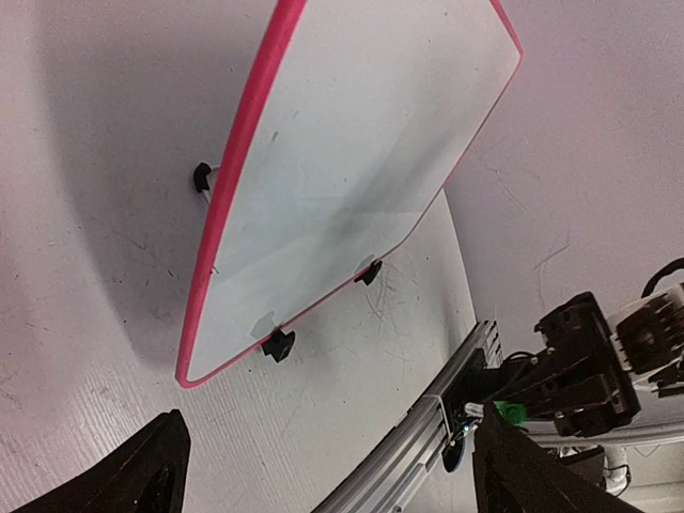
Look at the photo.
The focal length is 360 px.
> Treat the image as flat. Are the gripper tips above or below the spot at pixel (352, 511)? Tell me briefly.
In the image, the gripper tips are above the spot at pixel (352, 511).
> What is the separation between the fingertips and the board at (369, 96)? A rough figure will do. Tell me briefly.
From the fingertips, the distance to the board at (369, 96) comes to 5 inches.
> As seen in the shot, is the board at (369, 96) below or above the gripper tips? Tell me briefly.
The board at (369, 96) appears above the gripper tips in the shot.
